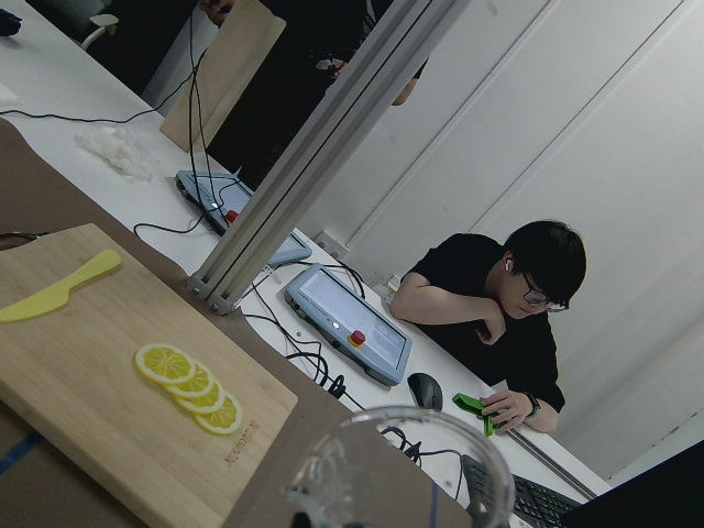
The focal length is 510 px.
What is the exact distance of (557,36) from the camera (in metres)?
2.21

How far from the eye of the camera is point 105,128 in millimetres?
1033

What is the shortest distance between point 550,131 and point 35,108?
2.04m

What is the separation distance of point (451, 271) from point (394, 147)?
1229 mm

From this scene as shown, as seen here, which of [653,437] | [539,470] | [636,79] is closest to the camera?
[539,470]

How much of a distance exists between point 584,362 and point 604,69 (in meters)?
1.41

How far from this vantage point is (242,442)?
50.1cm

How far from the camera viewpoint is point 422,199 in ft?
8.23

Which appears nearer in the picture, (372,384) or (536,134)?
(372,384)

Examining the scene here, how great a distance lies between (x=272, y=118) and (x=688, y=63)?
1821 millimetres

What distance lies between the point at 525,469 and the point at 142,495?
97.7 cm

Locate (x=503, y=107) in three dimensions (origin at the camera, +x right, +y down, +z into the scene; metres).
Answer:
(0.685, -0.709, 2.325)

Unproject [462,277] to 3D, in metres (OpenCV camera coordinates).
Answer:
(0.294, 0.042, 1.368)

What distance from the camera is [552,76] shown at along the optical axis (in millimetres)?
2253

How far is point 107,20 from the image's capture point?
7.061 feet

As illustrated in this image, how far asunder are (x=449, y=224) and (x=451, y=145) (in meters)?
0.38

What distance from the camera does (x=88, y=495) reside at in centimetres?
38.6

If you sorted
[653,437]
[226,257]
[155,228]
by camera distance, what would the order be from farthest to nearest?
[653,437]
[155,228]
[226,257]

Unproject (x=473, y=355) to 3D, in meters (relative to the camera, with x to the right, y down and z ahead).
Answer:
(0.328, 0.256, 1.390)

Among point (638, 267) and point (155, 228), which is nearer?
point (155, 228)

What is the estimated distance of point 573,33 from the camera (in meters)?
2.19

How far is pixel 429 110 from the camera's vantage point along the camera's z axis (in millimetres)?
2384

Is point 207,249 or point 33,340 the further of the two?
point 207,249
